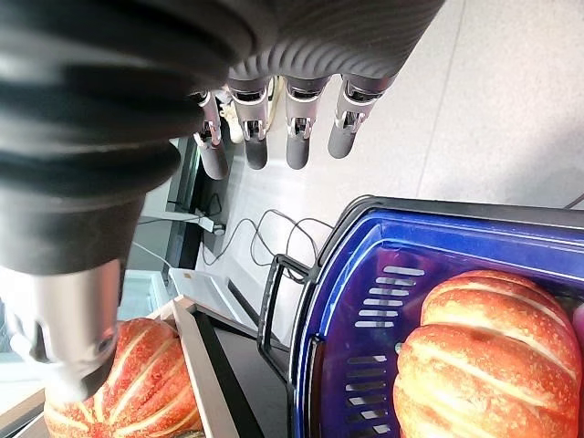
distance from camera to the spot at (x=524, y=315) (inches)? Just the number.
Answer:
8.9
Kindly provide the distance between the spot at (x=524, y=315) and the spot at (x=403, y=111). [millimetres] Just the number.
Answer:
555
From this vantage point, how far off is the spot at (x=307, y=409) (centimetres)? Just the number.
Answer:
29.6
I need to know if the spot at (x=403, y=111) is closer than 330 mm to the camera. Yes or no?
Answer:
no
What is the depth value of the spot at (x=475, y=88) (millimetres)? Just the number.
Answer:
535
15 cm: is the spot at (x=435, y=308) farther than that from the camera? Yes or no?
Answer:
yes
